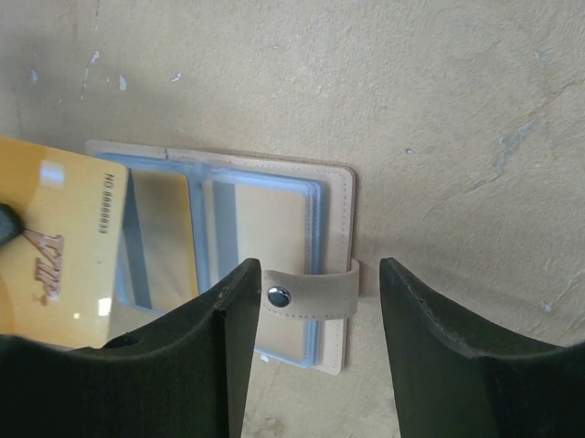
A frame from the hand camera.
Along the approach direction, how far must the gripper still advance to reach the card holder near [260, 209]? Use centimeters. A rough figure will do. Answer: 4 cm from the fingertips.
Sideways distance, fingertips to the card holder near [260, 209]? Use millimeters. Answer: Maybe 28 mm to the left.
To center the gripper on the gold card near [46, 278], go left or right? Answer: left
